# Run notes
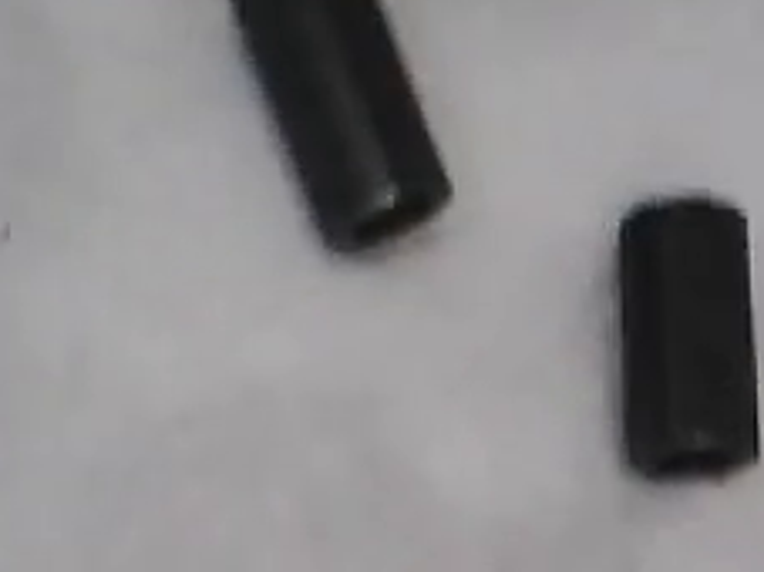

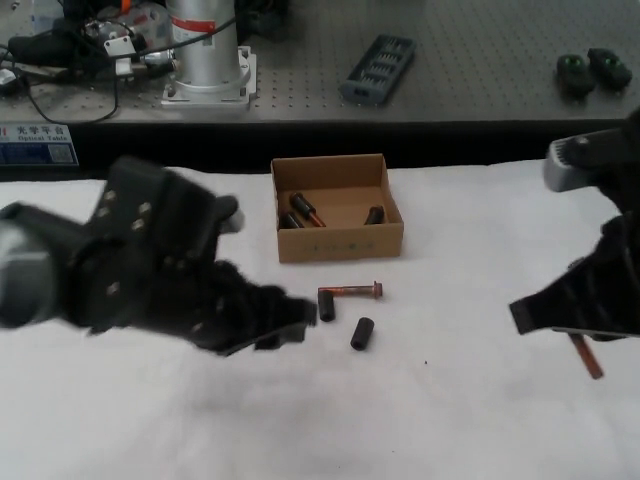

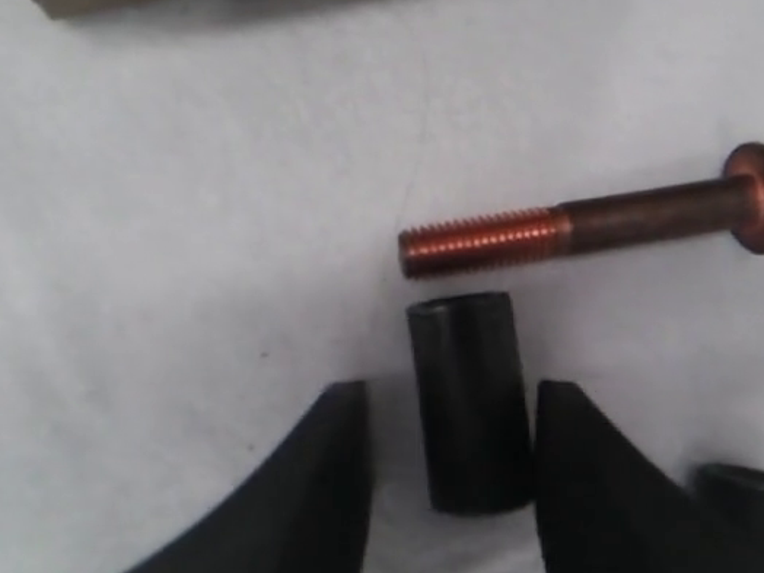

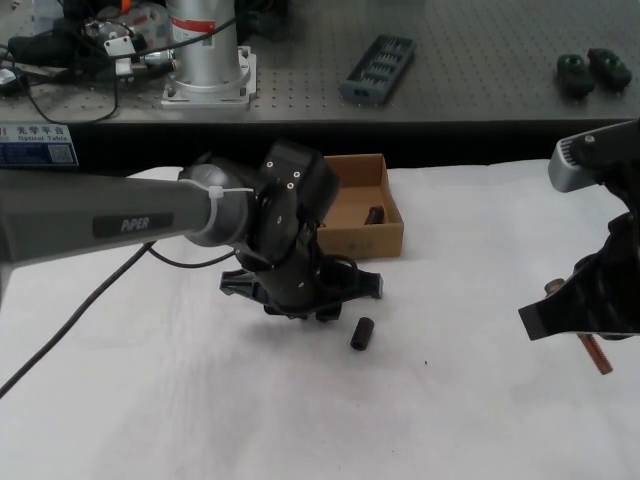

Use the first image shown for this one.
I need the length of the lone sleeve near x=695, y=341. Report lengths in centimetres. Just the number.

3.8

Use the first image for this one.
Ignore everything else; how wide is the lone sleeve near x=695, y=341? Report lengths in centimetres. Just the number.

1.8

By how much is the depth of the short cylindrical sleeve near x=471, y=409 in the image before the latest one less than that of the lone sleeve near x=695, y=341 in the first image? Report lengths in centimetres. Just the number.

10.3

